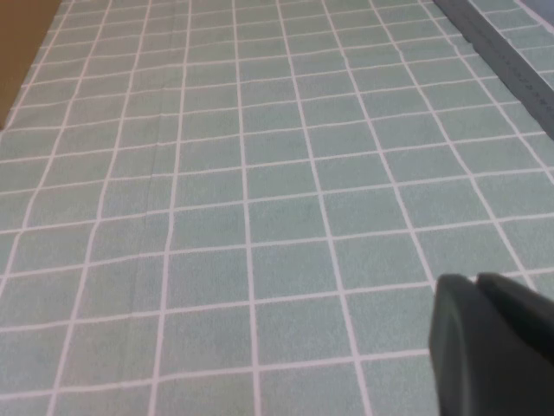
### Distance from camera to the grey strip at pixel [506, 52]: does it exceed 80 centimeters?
no

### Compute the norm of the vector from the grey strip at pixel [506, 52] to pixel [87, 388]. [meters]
0.416 meters

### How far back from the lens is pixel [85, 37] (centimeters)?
57.2 centimeters

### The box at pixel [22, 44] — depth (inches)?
20.6 inches

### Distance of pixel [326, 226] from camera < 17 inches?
yes

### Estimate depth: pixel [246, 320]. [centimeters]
27.7 centimeters

